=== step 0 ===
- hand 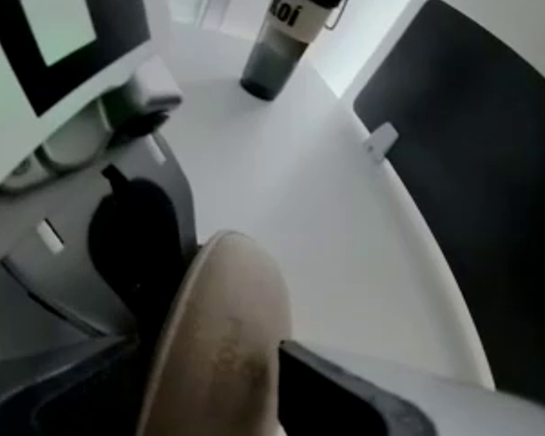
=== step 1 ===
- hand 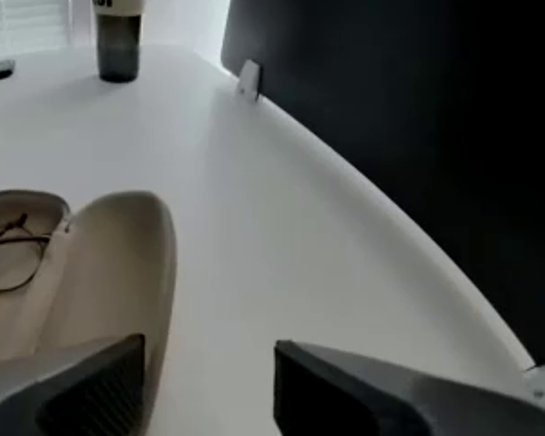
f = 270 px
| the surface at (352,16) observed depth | 263mm |
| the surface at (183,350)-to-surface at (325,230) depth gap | 121mm |
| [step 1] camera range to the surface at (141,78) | 393mm |
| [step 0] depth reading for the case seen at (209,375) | 74mm |
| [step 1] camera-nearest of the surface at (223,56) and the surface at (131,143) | the surface at (131,143) |
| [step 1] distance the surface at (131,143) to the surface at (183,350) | 230mm |
